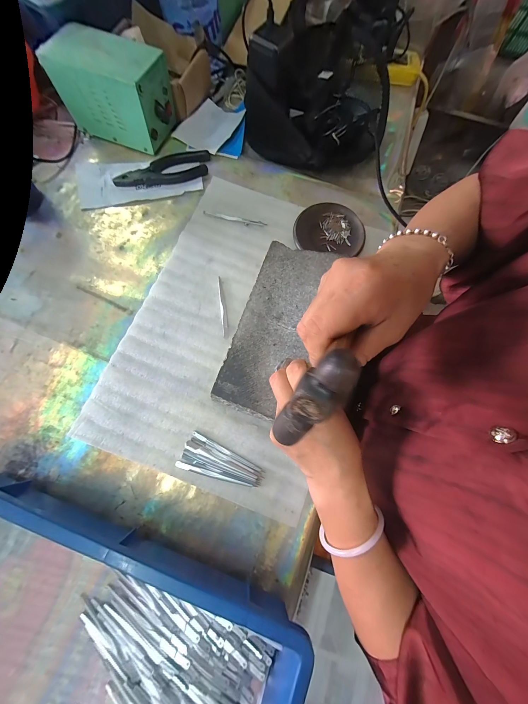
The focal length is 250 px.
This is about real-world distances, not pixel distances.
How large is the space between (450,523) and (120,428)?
36.6 cm

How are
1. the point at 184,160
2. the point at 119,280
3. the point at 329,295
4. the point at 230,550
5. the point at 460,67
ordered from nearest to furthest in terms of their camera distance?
the point at 329,295
the point at 230,550
the point at 119,280
the point at 184,160
the point at 460,67

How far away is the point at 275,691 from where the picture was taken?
265 millimetres

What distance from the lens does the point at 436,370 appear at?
0.226 m

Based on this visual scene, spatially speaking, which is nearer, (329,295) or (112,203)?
(329,295)

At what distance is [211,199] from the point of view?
42.4 cm

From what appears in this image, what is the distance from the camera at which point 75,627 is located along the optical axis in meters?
0.282

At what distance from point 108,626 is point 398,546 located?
1.065 feet

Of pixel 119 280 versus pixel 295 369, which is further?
pixel 119 280

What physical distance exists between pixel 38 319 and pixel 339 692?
887 millimetres

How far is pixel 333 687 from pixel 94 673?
0.513 m

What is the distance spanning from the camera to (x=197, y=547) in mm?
312

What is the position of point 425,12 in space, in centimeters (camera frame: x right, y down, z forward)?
(32.5, -68.1, 50.3)

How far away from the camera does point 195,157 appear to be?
1.466 ft

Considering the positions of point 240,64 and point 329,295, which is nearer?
point 329,295

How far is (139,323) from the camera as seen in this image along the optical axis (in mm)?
372

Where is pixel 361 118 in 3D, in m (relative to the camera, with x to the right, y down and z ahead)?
(0.160, -0.382, 0.410)

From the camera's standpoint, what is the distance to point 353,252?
40.0cm

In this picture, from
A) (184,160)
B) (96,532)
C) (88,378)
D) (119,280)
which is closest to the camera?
(96,532)

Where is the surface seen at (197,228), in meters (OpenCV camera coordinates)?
(-0.111, -0.205, 0.418)

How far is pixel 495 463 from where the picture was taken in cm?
17.5

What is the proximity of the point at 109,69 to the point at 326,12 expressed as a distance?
0.455 meters

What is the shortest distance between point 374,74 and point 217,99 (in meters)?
0.320
